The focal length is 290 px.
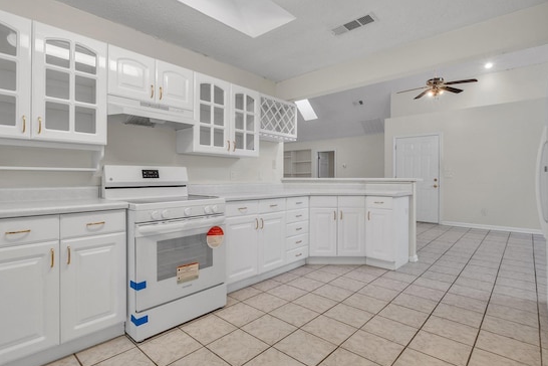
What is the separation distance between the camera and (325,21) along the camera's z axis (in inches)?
110

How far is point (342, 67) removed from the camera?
12.4 ft

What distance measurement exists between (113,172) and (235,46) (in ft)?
6.18

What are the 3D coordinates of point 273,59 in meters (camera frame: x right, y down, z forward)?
(-0.01, -1.50, 3.59)

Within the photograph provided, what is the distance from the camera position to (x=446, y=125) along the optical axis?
6640mm

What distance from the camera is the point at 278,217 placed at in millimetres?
3142

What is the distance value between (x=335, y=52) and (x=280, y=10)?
99cm

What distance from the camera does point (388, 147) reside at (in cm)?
744

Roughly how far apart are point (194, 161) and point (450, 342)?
8.83ft

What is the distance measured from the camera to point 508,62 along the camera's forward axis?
5643 millimetres

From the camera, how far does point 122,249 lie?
1899 mm

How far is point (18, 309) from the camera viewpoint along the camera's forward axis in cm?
148

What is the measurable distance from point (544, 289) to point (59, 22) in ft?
16.2

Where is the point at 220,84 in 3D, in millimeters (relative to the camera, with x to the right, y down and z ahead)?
(-566, -1020, 3023)

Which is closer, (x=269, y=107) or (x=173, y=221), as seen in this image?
(x=173, y=221)

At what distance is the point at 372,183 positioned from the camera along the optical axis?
407cm

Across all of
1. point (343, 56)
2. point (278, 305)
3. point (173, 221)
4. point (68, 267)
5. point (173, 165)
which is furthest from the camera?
point (343, 56)

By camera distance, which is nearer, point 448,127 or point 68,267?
point 68,267

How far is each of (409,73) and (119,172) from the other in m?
3.20

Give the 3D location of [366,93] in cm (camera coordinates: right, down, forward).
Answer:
(225, -220, 733)

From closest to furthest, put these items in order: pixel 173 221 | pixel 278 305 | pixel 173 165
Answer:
pixel 173 221 < pixel 278 305 < pixel 173 165

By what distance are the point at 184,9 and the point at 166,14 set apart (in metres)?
0.19

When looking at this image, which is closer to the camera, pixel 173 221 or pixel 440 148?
pixel 173 221
